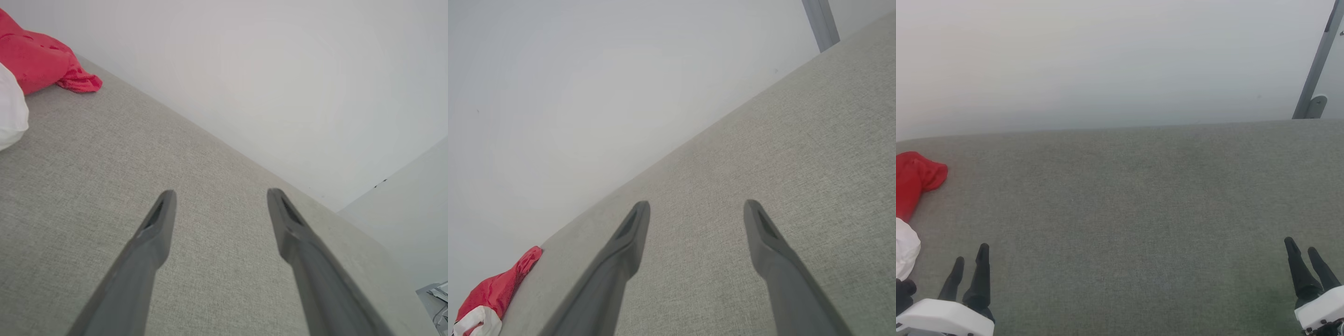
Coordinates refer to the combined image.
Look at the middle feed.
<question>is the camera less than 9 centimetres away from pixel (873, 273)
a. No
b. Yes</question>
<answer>a.</answer>
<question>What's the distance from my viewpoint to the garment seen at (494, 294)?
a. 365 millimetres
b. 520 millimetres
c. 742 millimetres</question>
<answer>b.</answer>
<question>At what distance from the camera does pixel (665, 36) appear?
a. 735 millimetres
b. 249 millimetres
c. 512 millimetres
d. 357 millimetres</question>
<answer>c.</answer>
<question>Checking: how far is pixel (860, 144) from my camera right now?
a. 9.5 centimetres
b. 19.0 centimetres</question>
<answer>b.</answer>
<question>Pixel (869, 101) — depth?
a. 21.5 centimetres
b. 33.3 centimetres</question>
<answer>a.</answer>
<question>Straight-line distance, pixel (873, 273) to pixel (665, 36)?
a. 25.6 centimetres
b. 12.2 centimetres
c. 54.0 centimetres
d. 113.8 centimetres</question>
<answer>c.</answer>
